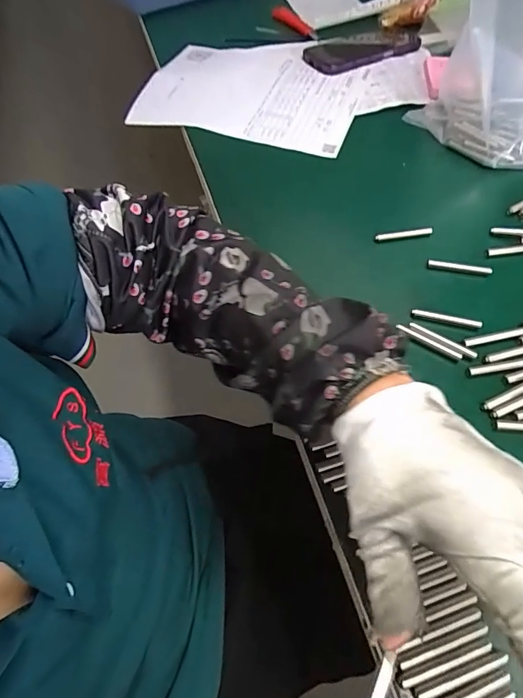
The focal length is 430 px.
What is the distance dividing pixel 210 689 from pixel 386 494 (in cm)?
29.0

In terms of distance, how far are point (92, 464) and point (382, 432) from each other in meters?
0.178

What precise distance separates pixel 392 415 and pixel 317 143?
43.6cm

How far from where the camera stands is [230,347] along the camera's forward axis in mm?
264

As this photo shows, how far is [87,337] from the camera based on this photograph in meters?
0.273

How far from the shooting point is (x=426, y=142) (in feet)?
1.749

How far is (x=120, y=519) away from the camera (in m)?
0.299

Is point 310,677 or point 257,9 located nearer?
point 310,677

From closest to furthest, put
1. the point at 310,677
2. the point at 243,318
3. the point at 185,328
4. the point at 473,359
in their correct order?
1. the point at 243,318
2. the point at 185,328
3. the point at 473,359
4. the point at 310,677

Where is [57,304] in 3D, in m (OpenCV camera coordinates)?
(-0.113, -0.025, 0.239)

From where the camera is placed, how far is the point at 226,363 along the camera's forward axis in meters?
0.286

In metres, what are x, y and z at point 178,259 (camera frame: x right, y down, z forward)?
(-0.049, -0.053, 0.255)

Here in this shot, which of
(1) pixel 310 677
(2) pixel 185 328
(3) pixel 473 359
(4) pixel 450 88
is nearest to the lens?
(2) pixel 185 328

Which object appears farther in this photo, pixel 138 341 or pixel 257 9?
pixel 138 341

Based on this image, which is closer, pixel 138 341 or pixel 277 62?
pixel 277 62

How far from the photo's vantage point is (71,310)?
249 millimetres

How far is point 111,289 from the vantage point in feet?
0.836

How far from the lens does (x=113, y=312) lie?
0.864 feet

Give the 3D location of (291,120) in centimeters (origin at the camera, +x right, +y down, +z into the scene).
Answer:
(3.8, -29.5, 55.4)

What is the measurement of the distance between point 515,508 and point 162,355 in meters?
1.081

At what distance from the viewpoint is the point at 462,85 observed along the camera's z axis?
1.895ft

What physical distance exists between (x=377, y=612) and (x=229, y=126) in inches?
21.79

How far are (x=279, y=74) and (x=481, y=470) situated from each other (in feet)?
2.030
